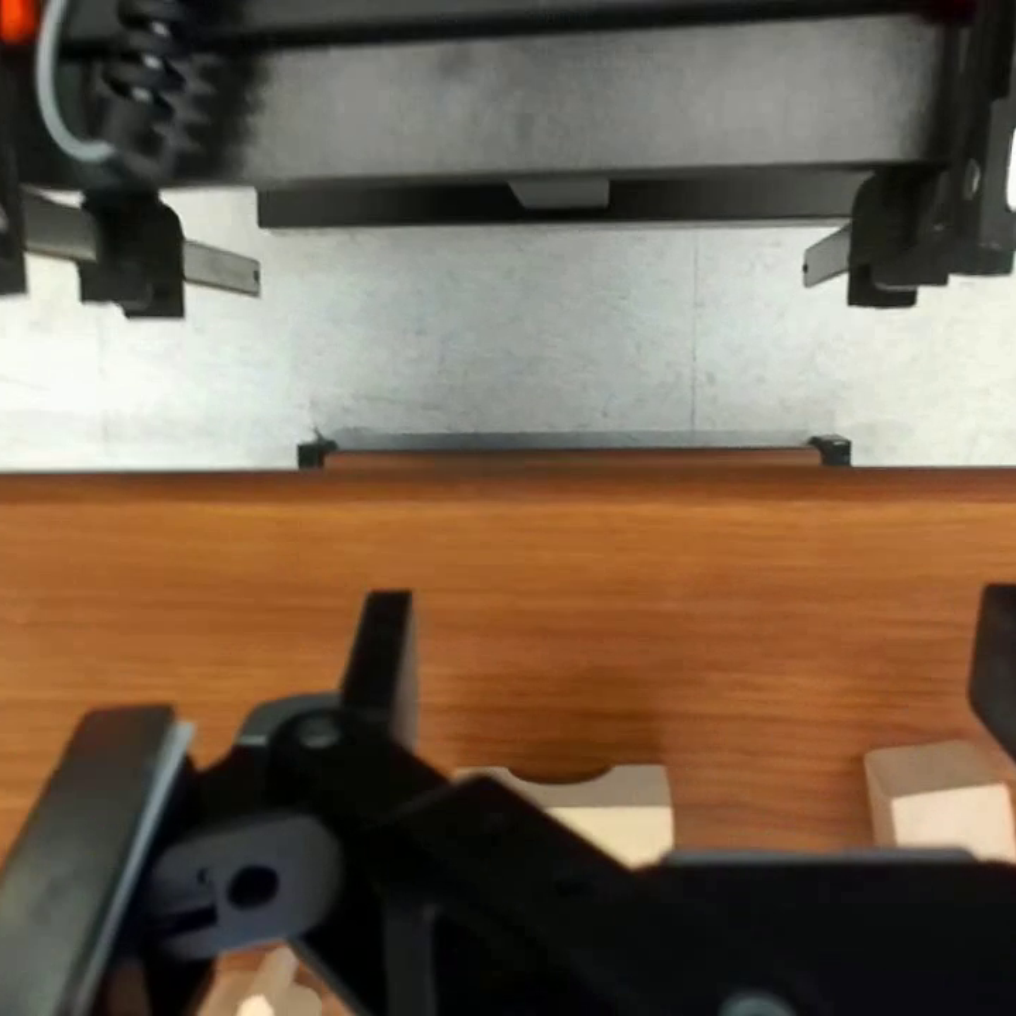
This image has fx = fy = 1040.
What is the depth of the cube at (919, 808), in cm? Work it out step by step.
True size ~ 3.5 cm
Edge pixels: (870, 814), (1011, 798)
Size in pixels = sqrt((1011 - 870)**2 + (814 - 798)**2) = 142 px
Depth = focal length * true size / size in pixels = 1040 * 3.5 / 142 = 25.6 cm
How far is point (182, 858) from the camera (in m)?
0.107
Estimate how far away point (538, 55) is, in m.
0.282
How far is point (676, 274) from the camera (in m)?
1.056
